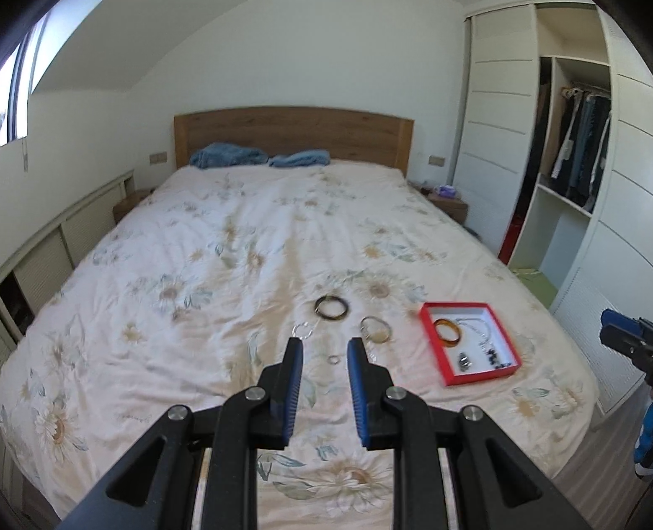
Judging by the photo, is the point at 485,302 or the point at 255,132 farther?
the point at 255,132

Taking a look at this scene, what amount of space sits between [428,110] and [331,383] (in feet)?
7.25

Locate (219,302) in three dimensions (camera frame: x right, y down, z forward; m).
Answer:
(-0.242, 0.083, 0.541)

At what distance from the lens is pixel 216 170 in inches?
54.63

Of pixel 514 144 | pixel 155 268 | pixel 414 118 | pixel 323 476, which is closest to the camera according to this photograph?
pixel 323 476

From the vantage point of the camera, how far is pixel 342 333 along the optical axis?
0.52 metres

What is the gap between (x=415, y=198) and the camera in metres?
1.45

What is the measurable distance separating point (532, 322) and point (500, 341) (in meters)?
0.17

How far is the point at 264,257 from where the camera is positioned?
727 mm

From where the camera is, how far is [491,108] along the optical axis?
140.8 cm

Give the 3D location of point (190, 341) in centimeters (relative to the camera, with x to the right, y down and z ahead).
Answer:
(-26.4, 14.5, 43.2)

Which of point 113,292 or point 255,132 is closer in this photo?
point 113,292

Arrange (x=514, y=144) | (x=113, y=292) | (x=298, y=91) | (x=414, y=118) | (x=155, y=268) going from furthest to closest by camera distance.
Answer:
(x=414, y=118), (x=298, y=91), (x=514, y=144), (x=155, y=268), (x=113, y=292)

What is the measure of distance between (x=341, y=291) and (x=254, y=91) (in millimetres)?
1727

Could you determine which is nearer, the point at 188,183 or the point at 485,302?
the point at 485,302

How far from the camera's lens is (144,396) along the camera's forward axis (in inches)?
12.45

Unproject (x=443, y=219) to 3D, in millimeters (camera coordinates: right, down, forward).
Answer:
(580, -228, 1170)

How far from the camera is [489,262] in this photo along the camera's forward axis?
0.81 metres

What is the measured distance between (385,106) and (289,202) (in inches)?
52.19

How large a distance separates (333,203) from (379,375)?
1.13m

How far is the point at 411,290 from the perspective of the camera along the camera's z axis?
0.65 m

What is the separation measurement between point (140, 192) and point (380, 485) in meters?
2.35

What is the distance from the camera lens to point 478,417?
0.191ft
